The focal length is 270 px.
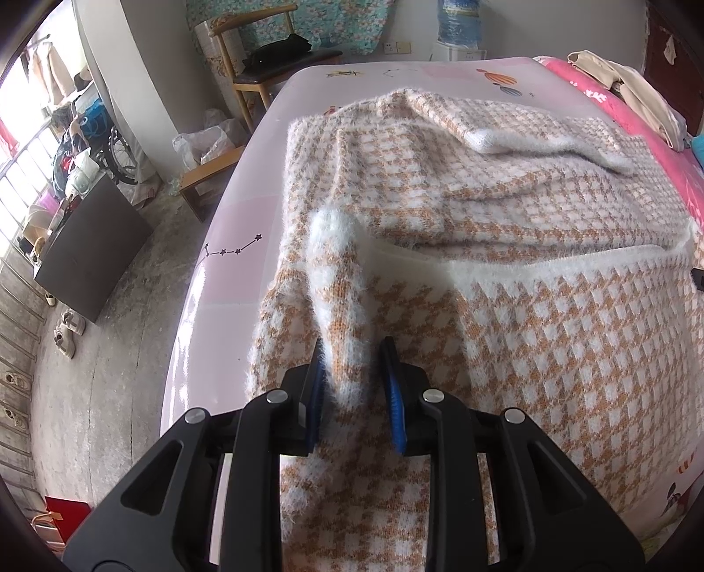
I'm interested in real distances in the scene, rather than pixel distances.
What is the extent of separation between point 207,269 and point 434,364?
0.17 meters

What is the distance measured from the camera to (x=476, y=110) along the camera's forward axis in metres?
0.19

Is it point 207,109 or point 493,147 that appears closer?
point 493,147

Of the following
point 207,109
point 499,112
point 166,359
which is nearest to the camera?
point 499,112

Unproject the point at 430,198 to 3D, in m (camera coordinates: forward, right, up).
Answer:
(0.139, 0.042, 0.045)

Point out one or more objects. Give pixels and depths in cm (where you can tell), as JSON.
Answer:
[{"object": "dark cabinet", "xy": [92, 246]}, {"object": "fuzzy orange-and-white houndstooth sweater", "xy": [506, 198], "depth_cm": 14.3}, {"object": "wooden chair", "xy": [255, 77], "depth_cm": 77.2}, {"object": "pale pink bed sheet", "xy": [246, 220], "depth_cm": 20.3}]

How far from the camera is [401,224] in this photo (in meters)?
0.13

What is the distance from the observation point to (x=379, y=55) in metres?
1.22

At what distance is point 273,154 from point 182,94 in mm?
1343

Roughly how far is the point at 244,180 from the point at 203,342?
0.16 m

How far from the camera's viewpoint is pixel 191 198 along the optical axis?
88.4 centimetres

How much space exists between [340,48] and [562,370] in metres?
1.75

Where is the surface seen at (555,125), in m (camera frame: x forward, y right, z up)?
(0.164, 0.184, 0.142)

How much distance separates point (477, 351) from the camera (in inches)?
4.22

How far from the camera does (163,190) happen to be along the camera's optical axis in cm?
119.8

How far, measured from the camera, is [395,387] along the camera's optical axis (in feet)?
0.27

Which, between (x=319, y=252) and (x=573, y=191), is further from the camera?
(x=573, y=191)

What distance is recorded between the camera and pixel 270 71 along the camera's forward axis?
0.77 meters
